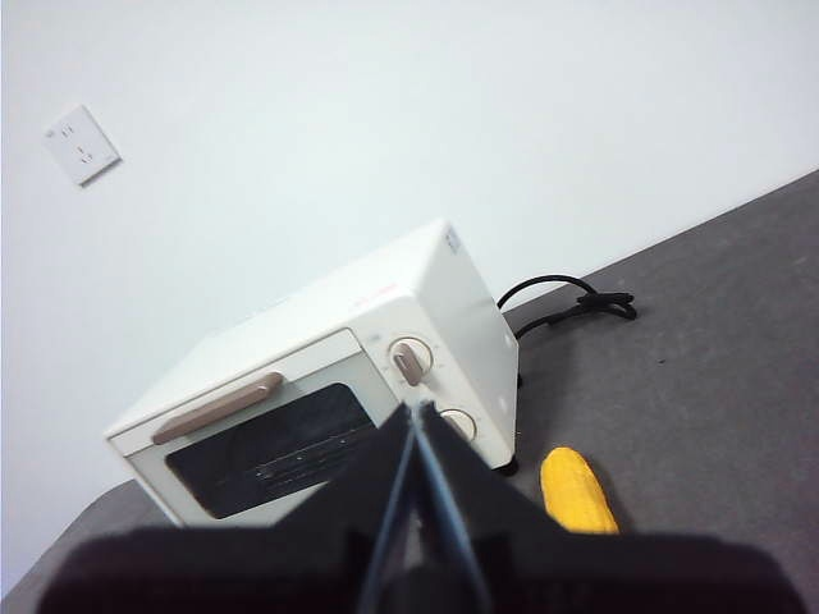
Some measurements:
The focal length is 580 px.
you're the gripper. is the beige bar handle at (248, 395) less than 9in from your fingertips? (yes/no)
no
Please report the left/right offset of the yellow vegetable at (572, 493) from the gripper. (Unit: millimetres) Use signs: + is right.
109
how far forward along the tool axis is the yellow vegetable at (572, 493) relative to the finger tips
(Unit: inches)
8.6
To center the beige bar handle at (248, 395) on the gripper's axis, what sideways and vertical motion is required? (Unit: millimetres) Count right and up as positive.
(-140, -170)
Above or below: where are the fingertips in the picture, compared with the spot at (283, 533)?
above
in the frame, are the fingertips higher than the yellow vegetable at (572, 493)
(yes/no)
yes
